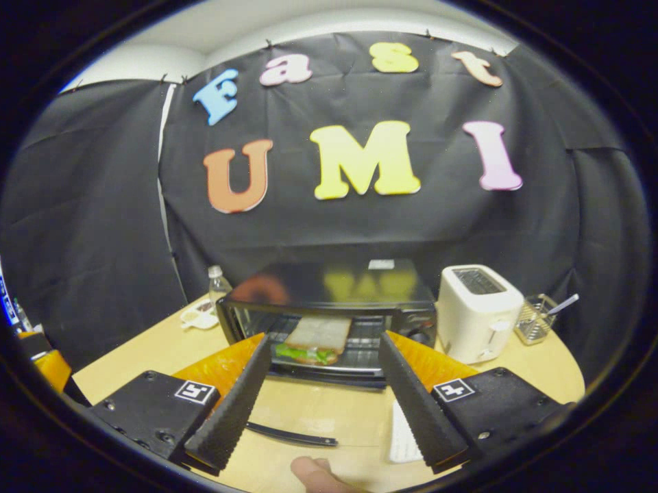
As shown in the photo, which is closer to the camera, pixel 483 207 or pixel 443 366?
pixel 443 366

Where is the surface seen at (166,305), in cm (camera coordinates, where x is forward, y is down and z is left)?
(74.3, 29.2, 71.4)

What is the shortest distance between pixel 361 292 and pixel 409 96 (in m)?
0.784

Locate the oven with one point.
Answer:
[327, 287]

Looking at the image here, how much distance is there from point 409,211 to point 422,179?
0.131 metres

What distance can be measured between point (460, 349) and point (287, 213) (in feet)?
2.216

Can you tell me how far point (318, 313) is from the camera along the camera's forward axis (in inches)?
11.60

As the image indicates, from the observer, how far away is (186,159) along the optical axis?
0.705m

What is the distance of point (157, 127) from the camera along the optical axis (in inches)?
23.65

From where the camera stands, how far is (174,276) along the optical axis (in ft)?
2.404

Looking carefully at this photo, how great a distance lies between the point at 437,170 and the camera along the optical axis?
619 mm

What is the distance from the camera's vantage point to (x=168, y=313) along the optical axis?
29.63 inches

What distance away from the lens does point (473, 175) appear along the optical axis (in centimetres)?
58.5

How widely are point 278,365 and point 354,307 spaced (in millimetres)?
205

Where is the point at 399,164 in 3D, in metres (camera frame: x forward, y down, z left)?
(0.649, -0.304, -0.233)

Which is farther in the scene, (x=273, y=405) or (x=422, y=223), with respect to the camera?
(x=422, y=223)

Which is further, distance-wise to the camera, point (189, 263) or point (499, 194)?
point (189, 263)

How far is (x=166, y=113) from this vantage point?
0.632m
